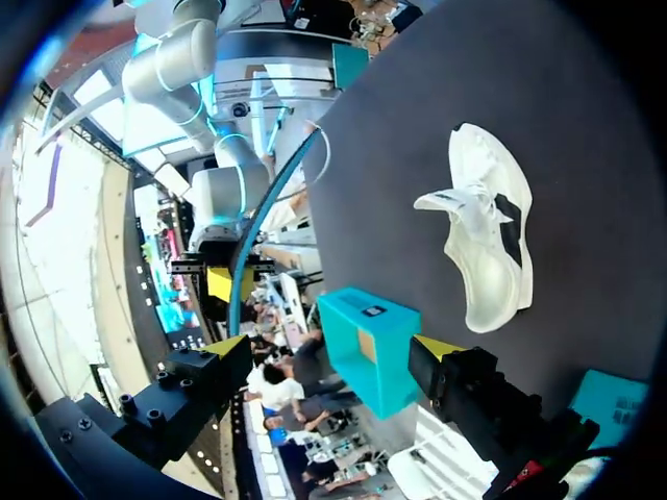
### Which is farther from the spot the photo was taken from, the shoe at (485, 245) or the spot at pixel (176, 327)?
The spot at pixel (176, 327).

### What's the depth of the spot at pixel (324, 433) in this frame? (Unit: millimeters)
Somewhere near 3407 millimeters.

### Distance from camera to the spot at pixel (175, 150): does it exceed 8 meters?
no

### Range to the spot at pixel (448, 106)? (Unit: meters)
It's 0.278 meters away.

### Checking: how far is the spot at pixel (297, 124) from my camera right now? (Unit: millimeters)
It's 3074 millimeters away.

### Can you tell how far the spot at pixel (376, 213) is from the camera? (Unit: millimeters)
Close to 568 millimeters.

